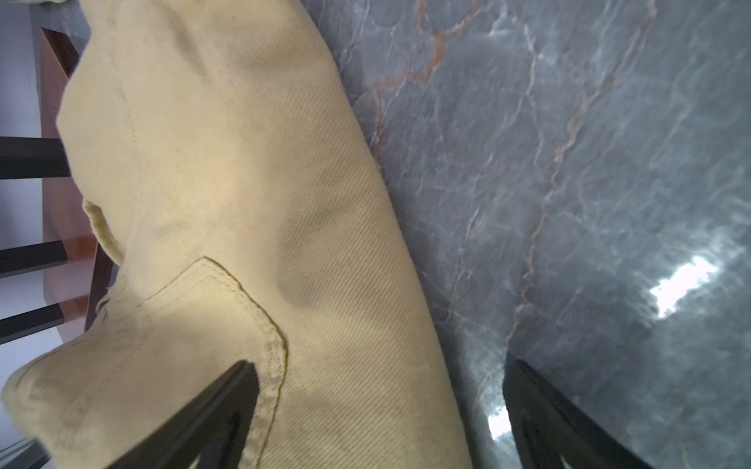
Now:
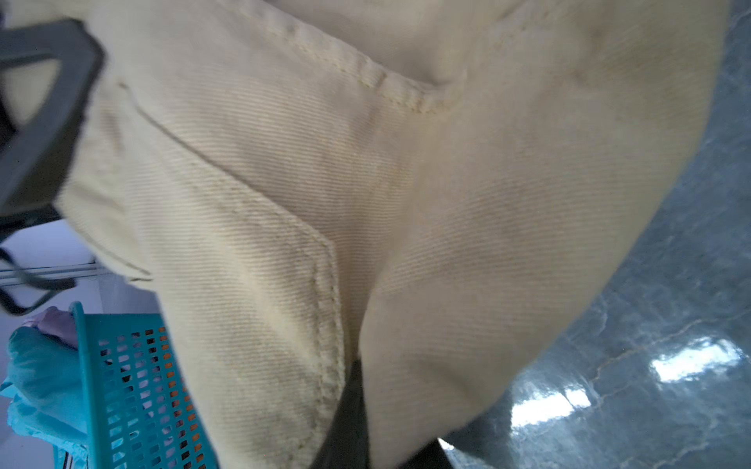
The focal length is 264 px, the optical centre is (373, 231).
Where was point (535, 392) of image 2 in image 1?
out of view
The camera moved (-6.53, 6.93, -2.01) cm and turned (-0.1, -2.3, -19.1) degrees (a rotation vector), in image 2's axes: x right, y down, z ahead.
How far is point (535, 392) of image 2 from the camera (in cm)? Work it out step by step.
Same point in image 1: out of view, so can't triangulate
Depth by eye ≈ 13.0 cm
